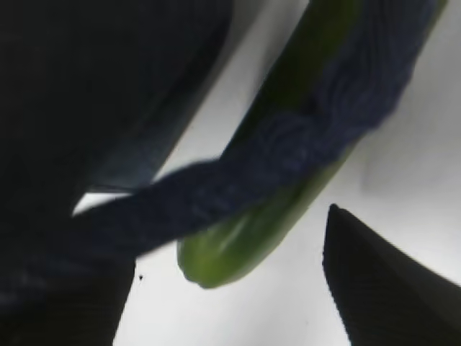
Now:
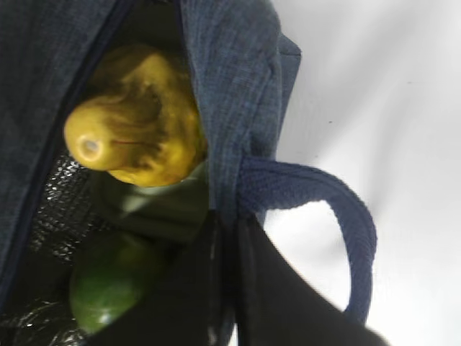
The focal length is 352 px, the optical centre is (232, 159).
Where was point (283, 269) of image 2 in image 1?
on the gripper
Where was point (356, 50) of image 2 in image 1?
out of view
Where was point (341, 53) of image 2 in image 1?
out of view
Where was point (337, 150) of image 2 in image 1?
out of view
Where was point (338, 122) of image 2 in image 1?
out of view
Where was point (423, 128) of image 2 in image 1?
out of view
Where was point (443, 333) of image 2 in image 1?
out of view
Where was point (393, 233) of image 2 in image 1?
out of view
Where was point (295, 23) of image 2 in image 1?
out of view
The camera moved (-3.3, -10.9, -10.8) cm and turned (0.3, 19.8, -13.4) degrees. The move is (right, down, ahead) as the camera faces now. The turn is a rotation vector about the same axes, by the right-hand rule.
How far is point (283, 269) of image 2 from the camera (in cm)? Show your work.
Same point in image 1: it moves with the camera, so can't triangulate
Estimated depth ~ 8.2 cm
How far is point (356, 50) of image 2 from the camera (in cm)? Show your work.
Same point in image 1: out of view, so can't triangulate
Estimated depth ~ 26.0 cm
